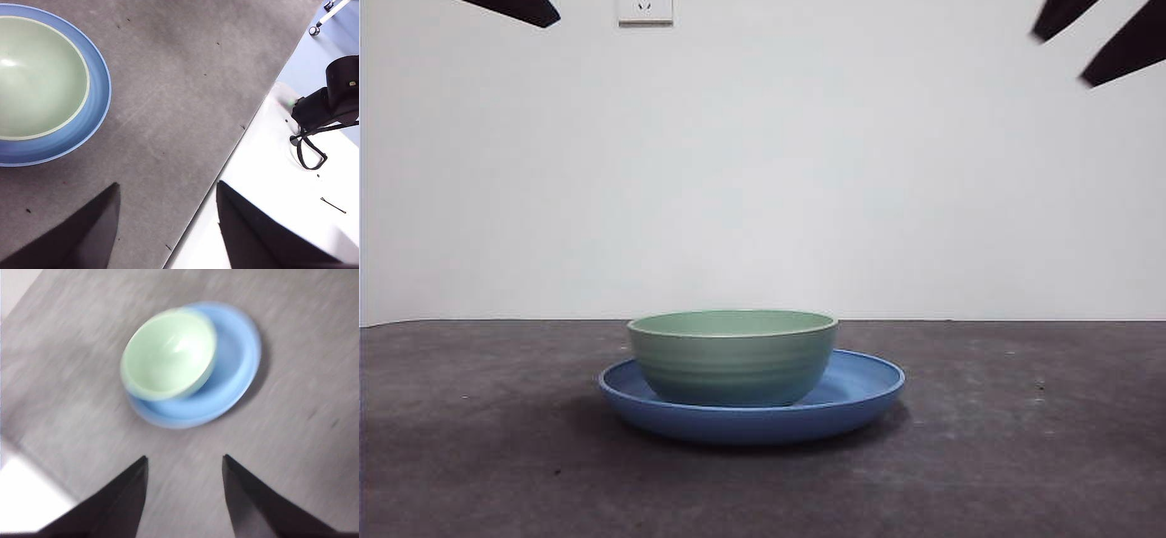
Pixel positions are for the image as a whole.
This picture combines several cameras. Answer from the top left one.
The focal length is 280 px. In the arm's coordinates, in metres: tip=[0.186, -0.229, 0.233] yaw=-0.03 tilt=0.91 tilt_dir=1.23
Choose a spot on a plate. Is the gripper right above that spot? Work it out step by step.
Plate: pixel (94, 107)
Spot straight below the gripper: (100, 239)
Error right in the picture ≈ -0.029 m
Error up in the picture ≈ 0.132 m
Picture right, in the arm's axes = (cos(yaw), sin(yaw)) = (cos(-0.03), sin(-0.03)) = (1.000, -0.030)
Picture up, in the arm's axes = (-sin(yaw), cos(yaw)) = (0.030, 1.000)
Move = error right * picture right + error up * picture up = -0.029 * (1.000, -0.030) + 0.132 * (0.030, 1.000) = (-0.025, 0.133) m
Target = tip + move = (0.186, -0.229) + (-0.025, 0.133) = (0.161, -0.096) m
Distance to move = sqrt((-0.025)^2 + 0.133^2) = 0.135 m
Lined up (within 0.02 m)? 0.135 >= 0.02, so no
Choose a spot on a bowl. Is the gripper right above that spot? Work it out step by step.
Bowl: pixel (21, 77)
Spot straight below the gripper: (100, 239)
Error right in the picture ≈ -0.111 m
Error up in the picture ≈ 0.164 m
Picture right, in the arm's axes = (cos(yaw), sin(yaw)) = (cos(-0.03), sin(-0.03)) = (1.000, -0.030)
Picture up, in the arm's axes = (-sin(yaw), cos(yaw)) = (0.030, 1.000)
Move = error right * picture right + error up * picture up = -0.111 * (1.000, -0.030) + 0.164 * (0.030, 1.000) = (-0.106, 0.167) m
Target = tip + move = (0.186, -0.229) + (-0.106, 0.167) = (0.080, -0.062) m
Distance to move = sqrt((-0.106)^2 + 0.167^2) = 0.198 m
Lined up (within 0.02 m)? 0.198 >= 0.02, so no
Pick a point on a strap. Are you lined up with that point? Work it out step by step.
Strap: pixel (321, 130)
Spot straight below the gripper: (100, 239)
Error right in the picture ≈ 0.335 m
Error up in the picture ≈ 0.172 m
Picture right, in the arm's axes = (cos(yaw), sin(yaw)) = (cos(-0.03), sin(-0.03)) = (1.000, -0.030)
Picture up, in the arm's axes = (-sin(yaw), cos(yaw)) = (0.030, 1.000)
Move = error right * picture right + error up * picture up = 0.335 * (1.000, -0.030) + 0.172 * (0.030, 1.000) = (0.340, 0.162) m
Target = tip + move = (0.186, -0.229) + (0.340, 0.162) = (0.526, -0.067) m
Distance to move = sqrt(0.340^2 + 0.162^2) = 0.377 m
Lined up (within 0.02 m)? 0.377 >= 0.02, so no
